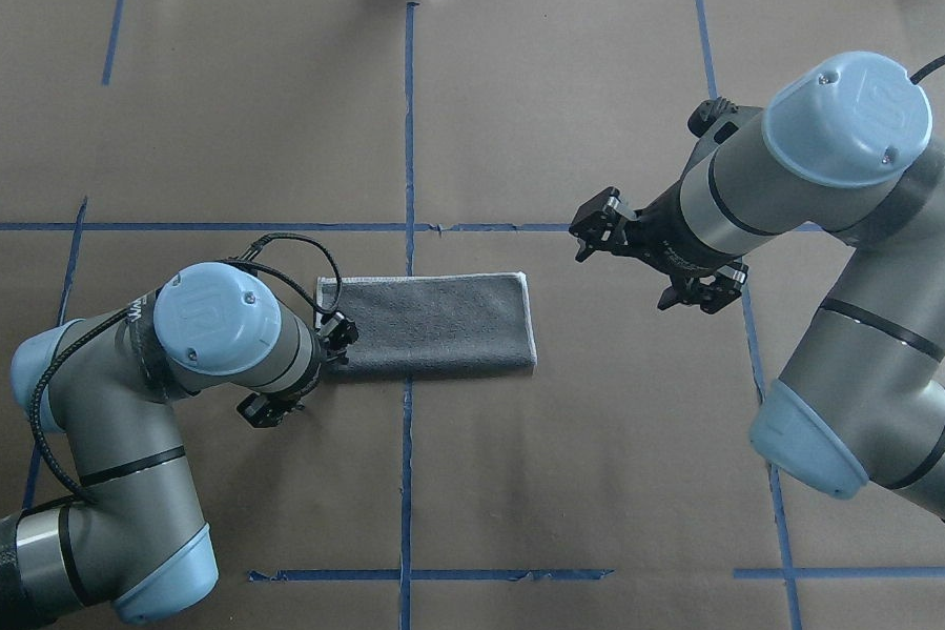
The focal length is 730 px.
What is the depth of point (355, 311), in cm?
84.6
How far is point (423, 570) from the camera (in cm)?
75.9
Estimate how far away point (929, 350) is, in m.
0.438
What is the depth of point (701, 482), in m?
0.792
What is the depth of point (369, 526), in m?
0.772
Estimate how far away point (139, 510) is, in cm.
51.2
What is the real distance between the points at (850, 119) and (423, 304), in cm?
52.1
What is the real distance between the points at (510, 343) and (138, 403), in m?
0.429
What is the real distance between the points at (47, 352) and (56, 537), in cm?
12.8
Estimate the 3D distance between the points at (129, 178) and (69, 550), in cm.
55.1
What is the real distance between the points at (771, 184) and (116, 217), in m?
0.739
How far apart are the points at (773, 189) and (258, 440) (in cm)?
57.1
